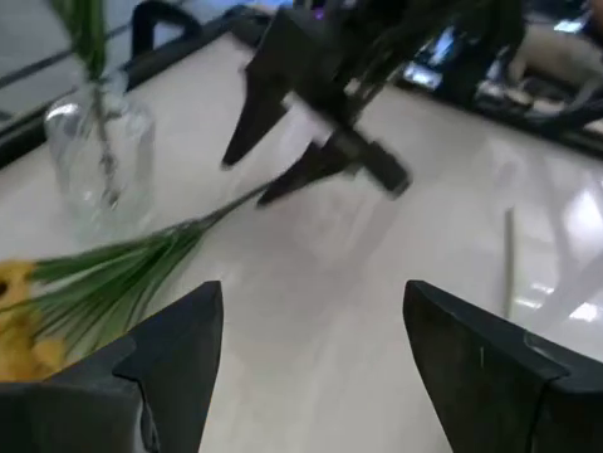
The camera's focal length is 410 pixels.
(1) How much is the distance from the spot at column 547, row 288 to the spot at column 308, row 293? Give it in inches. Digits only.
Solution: 8.9
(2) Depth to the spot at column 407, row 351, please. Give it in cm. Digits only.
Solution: 28.1
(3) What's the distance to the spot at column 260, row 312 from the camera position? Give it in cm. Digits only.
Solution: 27.1
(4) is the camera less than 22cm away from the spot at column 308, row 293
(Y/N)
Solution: N
